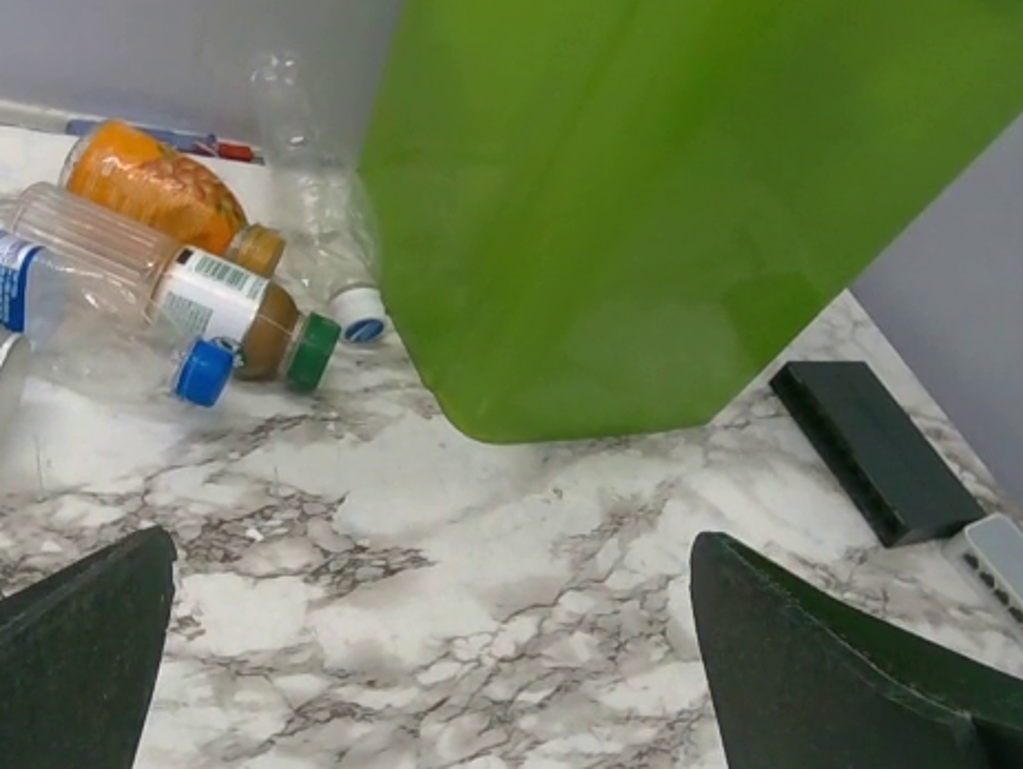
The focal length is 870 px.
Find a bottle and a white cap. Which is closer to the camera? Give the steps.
Bottle: pixel (120, 167), depth: about 45.8 cm
White cap: pixel (357, 309), depth: about 50.9 cm
Compare the depths: 45.8 < 50.9
Answer: bottle
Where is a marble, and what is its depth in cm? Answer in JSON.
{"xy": [430, 741], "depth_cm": 38.4}
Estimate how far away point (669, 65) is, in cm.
34.4
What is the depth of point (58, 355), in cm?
42.1
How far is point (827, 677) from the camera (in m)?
0.09
